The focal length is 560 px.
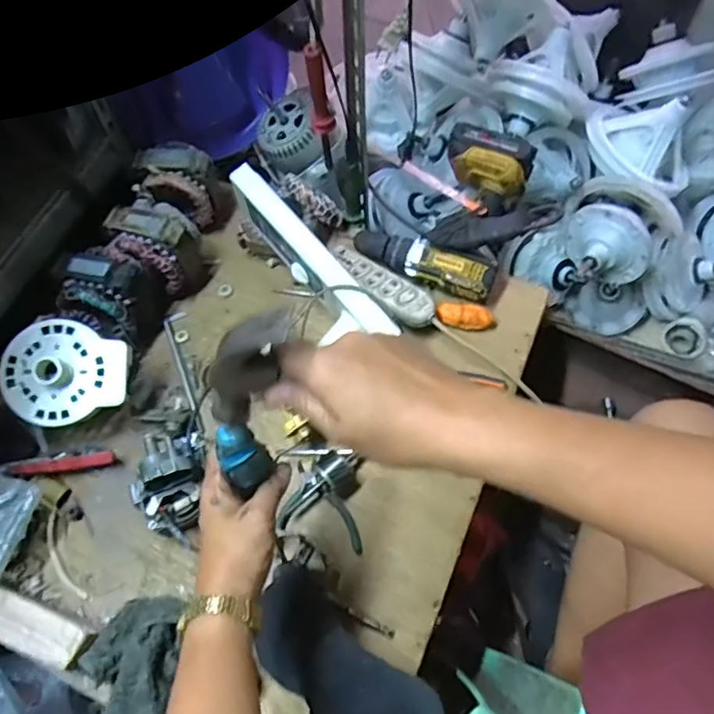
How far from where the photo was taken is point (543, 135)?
816mm

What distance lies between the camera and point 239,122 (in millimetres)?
893

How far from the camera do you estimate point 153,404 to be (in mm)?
685

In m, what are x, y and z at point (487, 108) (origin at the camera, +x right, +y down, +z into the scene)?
(0.193, -0.366, 0.819)

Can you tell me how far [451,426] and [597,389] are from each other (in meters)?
0.700

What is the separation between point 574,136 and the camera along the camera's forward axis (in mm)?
826

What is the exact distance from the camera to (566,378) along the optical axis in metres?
0.912

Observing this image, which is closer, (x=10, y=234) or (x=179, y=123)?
(x=10, y=234)

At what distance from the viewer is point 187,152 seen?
0.756 meters

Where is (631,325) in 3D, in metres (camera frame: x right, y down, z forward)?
(0.442, -0.051, 0.894)

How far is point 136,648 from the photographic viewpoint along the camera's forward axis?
531mm

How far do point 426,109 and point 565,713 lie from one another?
0.803 meters

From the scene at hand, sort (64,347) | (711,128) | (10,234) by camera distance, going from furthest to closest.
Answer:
(711,128) > (10,234) > (64,347)

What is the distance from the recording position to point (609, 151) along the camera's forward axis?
0.769 meters

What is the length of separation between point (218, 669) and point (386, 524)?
1.001 feet

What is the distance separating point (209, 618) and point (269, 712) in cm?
24.4

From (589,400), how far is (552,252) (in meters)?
0.252

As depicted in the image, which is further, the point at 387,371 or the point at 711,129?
the point at 711,129

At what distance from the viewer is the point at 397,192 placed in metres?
0.900

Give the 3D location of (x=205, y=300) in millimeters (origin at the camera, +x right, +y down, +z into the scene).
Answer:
(-209, -78, 768)

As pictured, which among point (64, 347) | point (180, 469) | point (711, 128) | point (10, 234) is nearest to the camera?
point (180, 469)

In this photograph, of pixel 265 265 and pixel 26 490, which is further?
pixel 265 265

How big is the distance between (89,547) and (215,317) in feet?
1.025
